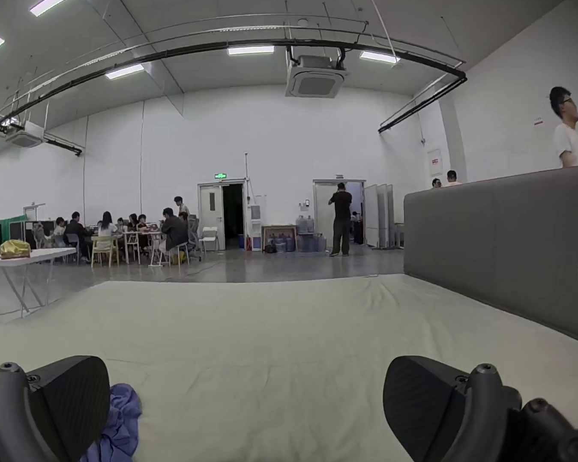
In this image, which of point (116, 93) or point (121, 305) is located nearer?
point (121, 305)

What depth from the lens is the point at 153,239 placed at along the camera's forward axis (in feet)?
15.13

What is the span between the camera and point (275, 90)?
7112 millimetres

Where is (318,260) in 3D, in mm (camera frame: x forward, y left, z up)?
(5456, -662, -647)

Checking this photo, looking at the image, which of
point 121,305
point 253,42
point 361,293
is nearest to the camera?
point 121,305

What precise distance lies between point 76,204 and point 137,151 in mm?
3081

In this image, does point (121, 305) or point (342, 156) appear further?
point (342, 156)

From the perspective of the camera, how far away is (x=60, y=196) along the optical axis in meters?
6.14

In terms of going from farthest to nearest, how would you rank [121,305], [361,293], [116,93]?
[116,93] → [361,293] → [121,305]

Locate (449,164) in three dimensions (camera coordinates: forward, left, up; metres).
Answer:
(6.595, -5.148, 2.067)

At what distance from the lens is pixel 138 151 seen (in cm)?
659.7

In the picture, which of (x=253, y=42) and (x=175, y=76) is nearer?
(x=253, y=42)

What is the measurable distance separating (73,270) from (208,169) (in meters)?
4.73

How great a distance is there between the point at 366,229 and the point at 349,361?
24.093ft

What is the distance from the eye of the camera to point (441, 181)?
704.9 cm

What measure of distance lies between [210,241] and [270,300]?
20.620 feet

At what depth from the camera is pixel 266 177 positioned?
23.653ft

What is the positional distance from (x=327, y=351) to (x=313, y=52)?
22.577 ft

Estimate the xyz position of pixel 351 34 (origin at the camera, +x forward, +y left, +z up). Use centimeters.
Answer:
(444.4, -168.5, 453.7)

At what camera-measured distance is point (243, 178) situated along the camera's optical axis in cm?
710.1

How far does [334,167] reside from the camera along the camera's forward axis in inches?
294.03

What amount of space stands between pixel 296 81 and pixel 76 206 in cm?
813.8

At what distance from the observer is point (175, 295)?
3.686ft
